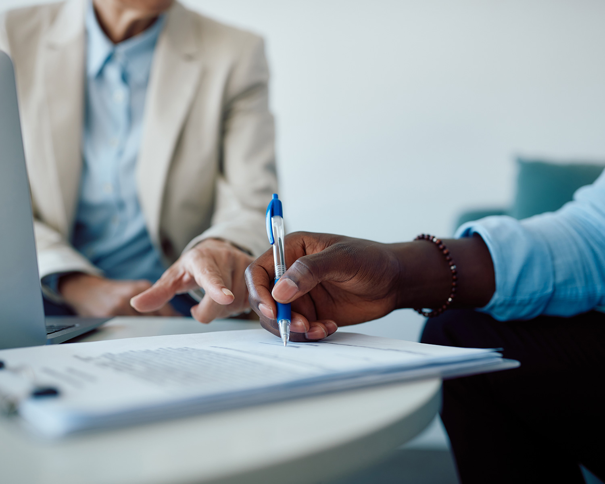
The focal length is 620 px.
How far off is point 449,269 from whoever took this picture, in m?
0.595 m
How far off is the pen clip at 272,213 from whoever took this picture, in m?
0.515 m
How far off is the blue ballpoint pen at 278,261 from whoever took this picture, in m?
0.505 m
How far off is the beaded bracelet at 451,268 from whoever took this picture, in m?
0.592 m
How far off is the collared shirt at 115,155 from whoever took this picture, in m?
1.044 m
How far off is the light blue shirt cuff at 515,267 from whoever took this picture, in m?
0.591 m
